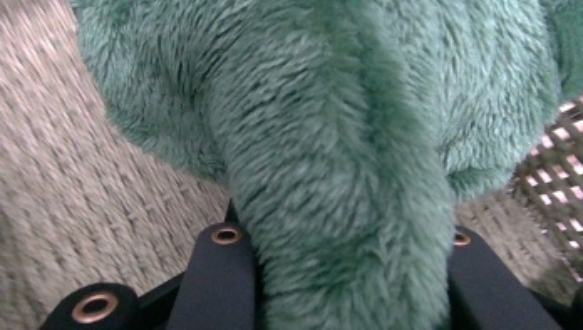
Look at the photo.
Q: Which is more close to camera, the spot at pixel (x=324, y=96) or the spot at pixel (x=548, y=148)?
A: Closer: the spot at pixel (x=324, y=96)
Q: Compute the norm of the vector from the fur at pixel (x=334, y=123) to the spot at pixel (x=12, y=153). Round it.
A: 9 inches
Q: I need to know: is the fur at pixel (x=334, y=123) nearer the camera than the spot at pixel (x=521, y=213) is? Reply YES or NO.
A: YES
